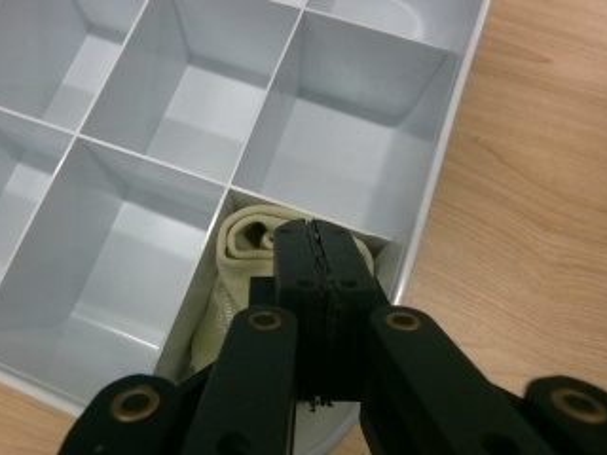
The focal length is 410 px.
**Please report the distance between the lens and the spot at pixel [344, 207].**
Around 7.9 in.

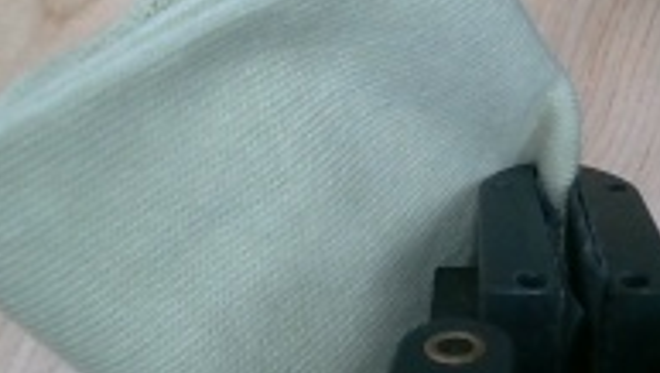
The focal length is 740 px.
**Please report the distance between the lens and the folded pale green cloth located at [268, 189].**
Around 3.1 in.

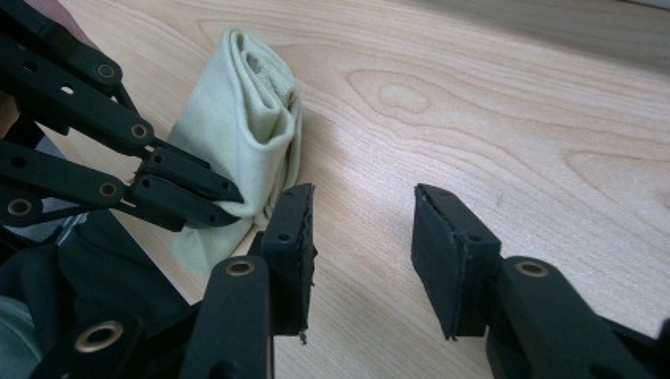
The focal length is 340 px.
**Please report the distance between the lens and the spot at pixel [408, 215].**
Around 5.2 in.

